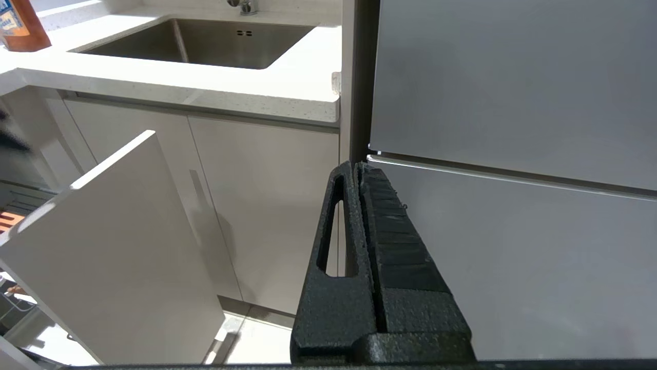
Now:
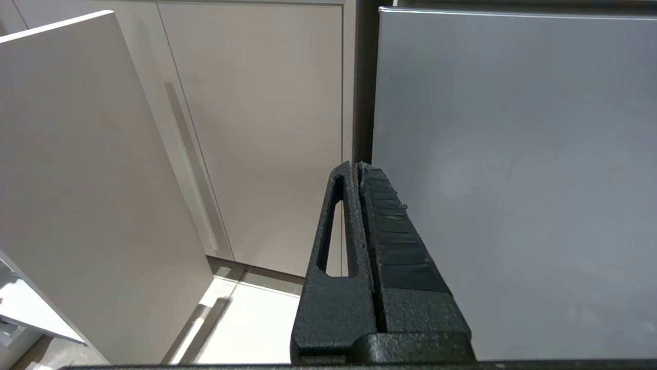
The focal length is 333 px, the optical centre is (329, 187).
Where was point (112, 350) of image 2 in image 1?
out of view
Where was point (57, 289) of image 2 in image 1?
[112, 352]
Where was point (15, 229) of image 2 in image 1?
[86, 314]
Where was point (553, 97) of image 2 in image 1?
[493, 224]
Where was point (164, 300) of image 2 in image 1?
[186, 343]
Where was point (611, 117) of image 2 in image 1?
[534, 240]
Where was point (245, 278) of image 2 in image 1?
[251, 313]
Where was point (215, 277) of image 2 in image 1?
[225, 313]
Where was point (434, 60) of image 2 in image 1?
[406, 193]
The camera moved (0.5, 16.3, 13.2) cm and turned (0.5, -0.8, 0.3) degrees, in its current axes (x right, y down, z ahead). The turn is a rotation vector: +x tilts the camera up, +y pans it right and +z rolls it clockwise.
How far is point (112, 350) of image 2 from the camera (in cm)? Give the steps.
In image 1: out of view, so can't triangulate
Depth by eye: about 59.8 cm
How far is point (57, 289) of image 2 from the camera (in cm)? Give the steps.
In image 1: (112, 352)
Lens distortion: small
Without the rotation = (112, 352) rotated by (-0.5, 0.8, -0.3) degrees = (119, 355)
Parallax in y = 355 - 289 = 66 px
Pixels from centre = 355 - 187 = 168 px
Depth = (focal length * move down - pixels from centre * move ahead) / parallax = (333 * 16.3 - 168 * 13.2) / 66 = (5427.9 - 2217.6) / 66 = 3210.3 / 66 = 48.6 cm
